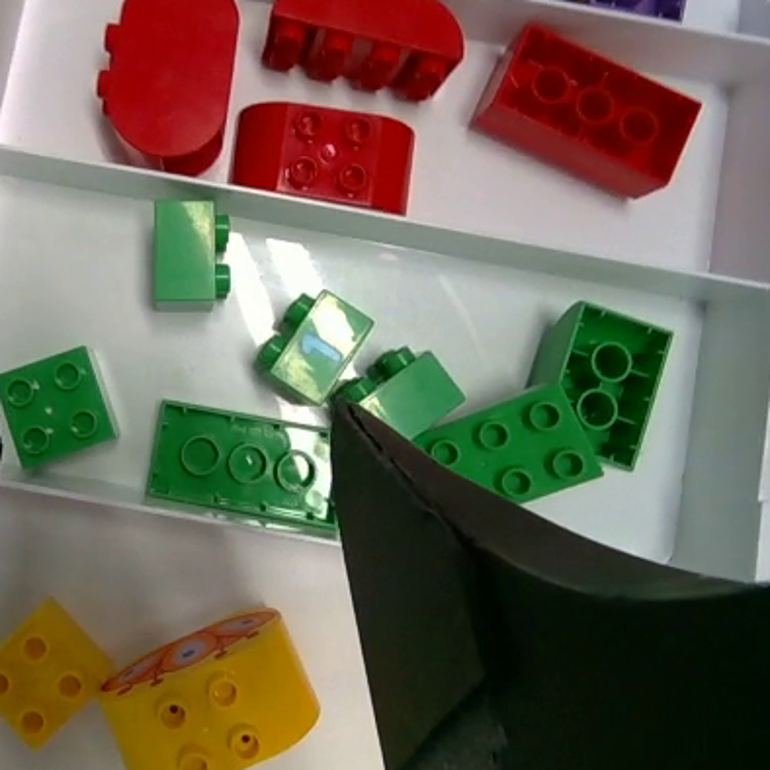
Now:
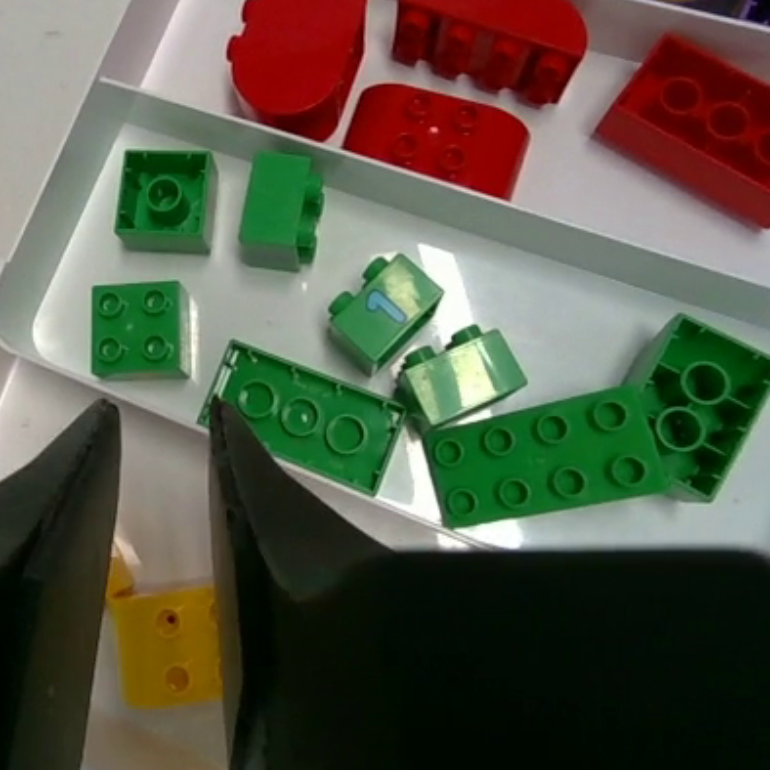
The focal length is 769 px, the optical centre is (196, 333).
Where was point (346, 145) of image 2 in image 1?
[239, 175]
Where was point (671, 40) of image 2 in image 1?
[535, 30]
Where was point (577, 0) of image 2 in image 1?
[447, 0]
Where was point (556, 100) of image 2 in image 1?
[432, 95]
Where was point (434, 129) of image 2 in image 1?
[330, 150]
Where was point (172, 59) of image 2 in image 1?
[26, 96]
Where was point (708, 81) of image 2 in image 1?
[571, 66]
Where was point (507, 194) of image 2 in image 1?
[404, 202]
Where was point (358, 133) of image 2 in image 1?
[247, 159]
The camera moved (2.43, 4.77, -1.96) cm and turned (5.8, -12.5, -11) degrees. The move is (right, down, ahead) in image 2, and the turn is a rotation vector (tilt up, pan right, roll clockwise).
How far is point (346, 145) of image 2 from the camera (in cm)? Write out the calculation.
Match in image 1: (239, 175)
Lens distortion: small
Corrected for the turn = (239, 175) rotated by (-5.8, 12.5, 11) degrees = (432, 278)
Parallax in y = 278 - 145 = 133 px
Pixels from centre = 278 - 333 = -55 px
Depth = (focal length × move down - pixels from centre × move ahead) / parallax = (769 × 4.77 - (-55) × (-1.96)) / 133 = (3668.13 - 107.8) / 133 = 3560.33 / 133 = 26.8 cm
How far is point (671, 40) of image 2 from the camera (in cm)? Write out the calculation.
Match in image 1: (535, 30)
Lens distortion: too large to triangulate
Depth ≈ 24.8 cm
